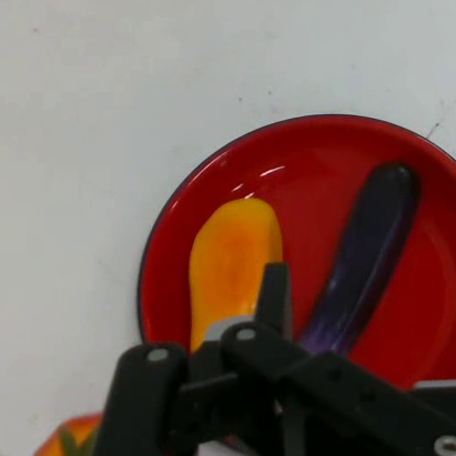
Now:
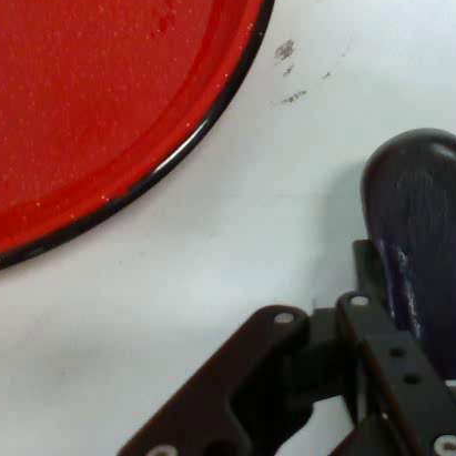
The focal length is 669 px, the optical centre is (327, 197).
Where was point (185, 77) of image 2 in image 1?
out of view
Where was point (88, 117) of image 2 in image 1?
[410, 350]
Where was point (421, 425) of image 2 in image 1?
on the gripper
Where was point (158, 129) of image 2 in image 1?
[453, 356]
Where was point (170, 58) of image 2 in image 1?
[446, 311]
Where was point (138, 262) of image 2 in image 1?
hidden
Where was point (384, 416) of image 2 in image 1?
on the gripper
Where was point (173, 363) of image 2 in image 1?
out of view
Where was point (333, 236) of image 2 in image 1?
out of view
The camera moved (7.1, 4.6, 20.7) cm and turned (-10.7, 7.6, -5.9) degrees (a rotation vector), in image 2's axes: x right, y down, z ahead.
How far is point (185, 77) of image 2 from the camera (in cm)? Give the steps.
Same point in image 1: out of view, so can't triangulate
Depth by eye: about 24.1 cm
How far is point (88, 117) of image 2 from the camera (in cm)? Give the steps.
Same point in image 1: (410, 350)
Lens distortion: small
Corrected for the turn = (410, 350) rotated by (10.7, -7.6, 5.9) degrees = (310, 225)
Parallax in x = 310 - 88 = 222 px
Pixels from centre = 310 - 327 = -17 px
Depth = (focal length * move right - pixels from centre * move ahead) / parallax = (669 * 7.1 - (-17) * 20.7) / 222 = (4749.9 - (-351.9)) / 222 = 5101.8 / 222 = 23.0 cm
